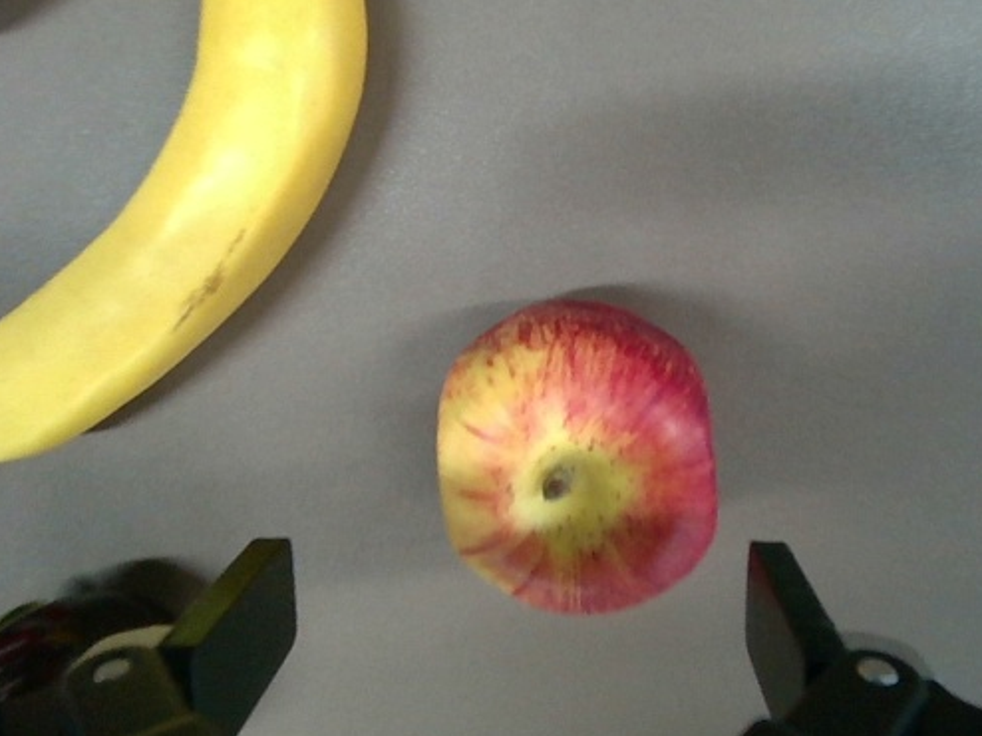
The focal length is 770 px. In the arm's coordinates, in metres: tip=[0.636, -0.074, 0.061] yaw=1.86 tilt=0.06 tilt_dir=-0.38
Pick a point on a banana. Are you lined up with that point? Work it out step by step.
Banana: pixel (185, 185)
Going straight down, the gripper lands at: (523, 570)
Gap right in the picture ~ -0.080 m
Gap up in the picture ~ 0.086 m
Picture right, in the arm's axes = (cos(yaw), sin(yaw)) = (cos(1.86), sin(1.86)) = (-0.285, 0.958)
Picture up, in the arm's axes = (-sin(yaw), cos(yaw)) = (-0.958, -0.285)
Move = gap right * picture right + gap up * picture up = -0.080 * (-0.285, 0.958) + 0.086 * (-0.958, -0.285) = (-0.060, -0.101) m
New position = tip + move = (0.636, -0.074) + (-0.060, -0.101) = (0.576, -0.175) m
Length of the move = sqrt((-0.060)**2 + (-0.101)**2) = 0.117 m
Lined up (within 0.02 m)? 0.117 >= 0.02, so no
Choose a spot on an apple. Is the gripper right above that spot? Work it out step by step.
Apple: pixel (577, 454)
Going straight down, the gripper lands at: (523, 570)
Gap right in the picture ~ 0.012 m
Gap up in the picture ~ 0.027 m
Picture right, in the arm's axes = (cos(yaw), sin(yaw)) = (cos(1.86), sin(1.86)) = (-0.285, 0.958)
Picture up, in the arm's axes = (-sin(yaw), cos(yaw)) = (-0.958, -0.285)
Move = gap right * picture right + gap up * picture up = 0.012 * (-0.285, 0.958) + 0.027 * (-0.958, -0.285) = (-0.029, 0.004) m
New position = tip + move = (0.636, -0.074) + (-0.029, 0.004) = (0.607, -0.070) m
Length of the move = sqrt((-0.029)**2 + 0.004**2) = 0.029 m
Lined up (within 0.02 m)? 0.029 >= 0.02, so no
